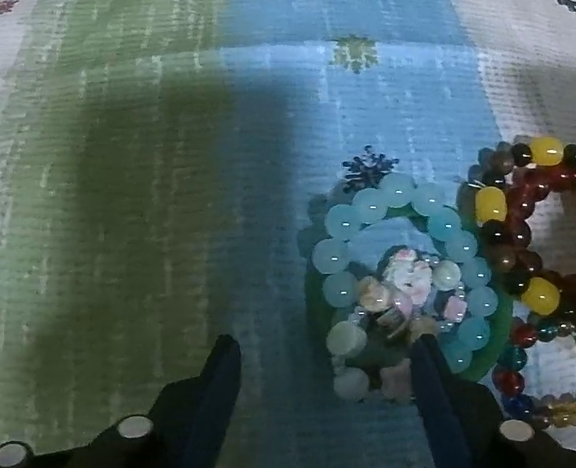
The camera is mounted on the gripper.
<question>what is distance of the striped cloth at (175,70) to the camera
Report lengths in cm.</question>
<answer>16.9 centimetres</answer>
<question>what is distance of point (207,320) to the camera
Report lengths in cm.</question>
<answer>13.6 centimetres</answer>
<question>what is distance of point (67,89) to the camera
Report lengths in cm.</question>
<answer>16.2 centimetres</answer>
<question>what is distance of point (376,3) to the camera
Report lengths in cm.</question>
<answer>18.8 centimetres</answer>
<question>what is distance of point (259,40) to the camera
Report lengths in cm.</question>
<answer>17.7 centimetres</answer>
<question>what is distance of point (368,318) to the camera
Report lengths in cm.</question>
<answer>13.0 centimetres</answer>
